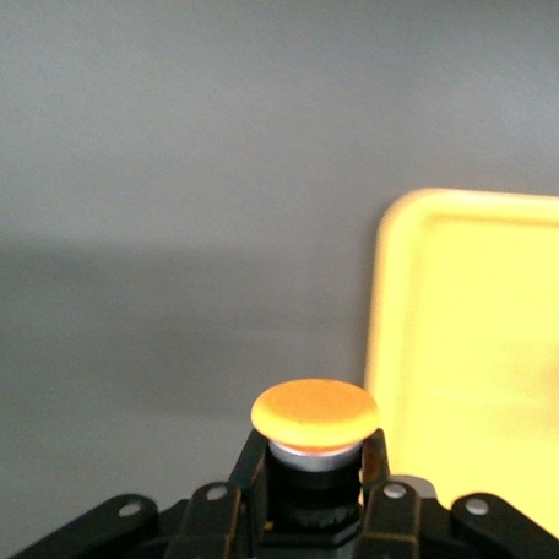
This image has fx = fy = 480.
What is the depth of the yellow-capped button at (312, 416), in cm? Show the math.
True size: about 3.9 cm
Edges: (250, 416), (378, 416)
Size in pixels = 378 - 250 = 128 px
Distance from the camera = focal length * true size / size in pixels = 480 * 3.9 / 128 = 14.6 cm
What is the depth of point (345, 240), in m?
0.362
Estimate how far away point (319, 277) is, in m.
0.371
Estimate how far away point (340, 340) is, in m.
0.384
